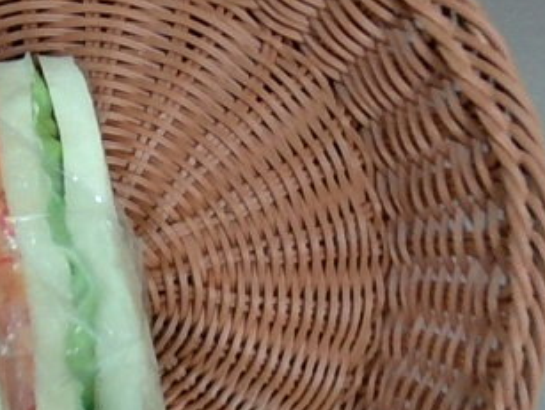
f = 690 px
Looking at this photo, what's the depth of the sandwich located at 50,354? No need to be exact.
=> Maybe 15 cm.
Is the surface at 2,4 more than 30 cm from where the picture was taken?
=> No.
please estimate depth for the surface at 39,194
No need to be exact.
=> Roughly 18 cm.
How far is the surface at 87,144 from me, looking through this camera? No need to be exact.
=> Roughly 19 cm from the viewpoint.
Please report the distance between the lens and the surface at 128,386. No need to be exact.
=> Approximately 16 cm.
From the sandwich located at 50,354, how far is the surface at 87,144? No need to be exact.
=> It's about 6 cm.
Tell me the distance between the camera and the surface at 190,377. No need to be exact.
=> The camera is 25 cm from the surface at 190,377.
